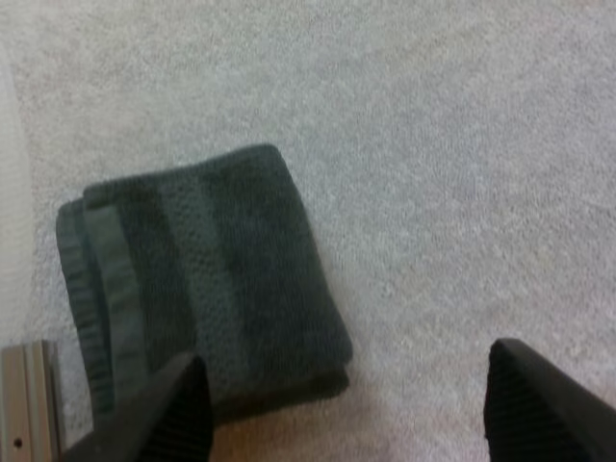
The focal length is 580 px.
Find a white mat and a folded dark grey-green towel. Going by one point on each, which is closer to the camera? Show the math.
White mat: pixel (463, 144), depth ≈ 37.3 cm
Folded dark grey-green towel: pixel (201, 278), depth ≈ 32.7 cm
Comparison: 32.7 < 37.3
Answer: folded dark grey-green towel
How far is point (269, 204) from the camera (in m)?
0.332
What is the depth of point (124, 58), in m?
0.415
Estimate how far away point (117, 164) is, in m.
0.394
